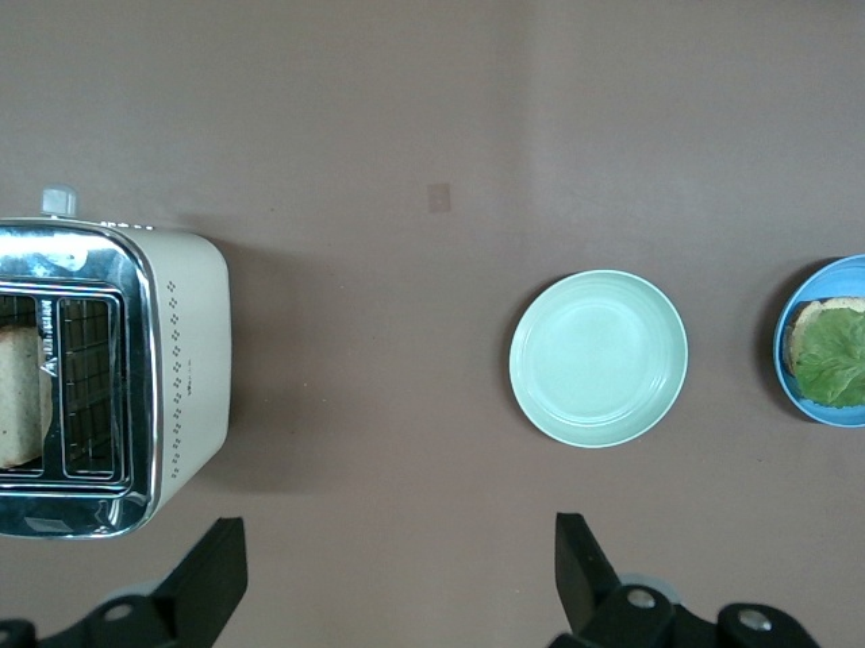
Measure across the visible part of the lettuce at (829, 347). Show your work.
Real size: about 10.7 cm
Edges: (829, 309), (829, 405)
Size in the image = 405 - 309 = 96 px
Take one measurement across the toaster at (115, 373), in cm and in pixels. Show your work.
Real size: about 24.2 cm
Edges: (115, 223), (115, 535)
Size in the image = 535 - 223 = 312 px
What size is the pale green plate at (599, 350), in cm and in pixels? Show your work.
Real size: about 19.8 cm
Edges: (598, 270), (598, 447)
Size in the image = 447 - 270 = 177 px
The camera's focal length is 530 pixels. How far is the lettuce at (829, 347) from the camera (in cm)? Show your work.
Distance = focal length * real size / size in the image = 530 * 10.7 / 96 = 59.1 cm
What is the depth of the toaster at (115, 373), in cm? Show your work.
Distance = focal length * real size / size in the image = 530 * 24.2 / 312 = 41.1 cm
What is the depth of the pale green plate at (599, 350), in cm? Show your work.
Distance = focal length * real size / size in the image = 530 * 19.8 / 177 = 59.3 cm
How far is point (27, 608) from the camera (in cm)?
60.3
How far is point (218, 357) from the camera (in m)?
0.515
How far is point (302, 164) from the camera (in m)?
0.549
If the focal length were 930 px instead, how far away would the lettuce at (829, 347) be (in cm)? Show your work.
Distance = focal length * real size / size in the image = 930 * 10.7 / 96 = 103.7 cm
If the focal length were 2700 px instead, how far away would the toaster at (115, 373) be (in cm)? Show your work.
Distance = focal length * real size / size in the image = 2700 * 24.2 / 312 = 209.4 cm
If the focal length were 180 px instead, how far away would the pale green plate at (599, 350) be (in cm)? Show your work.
Distance = focal length * real size / size in the image = 180 * 19.8 / 177 = 20.1 cm
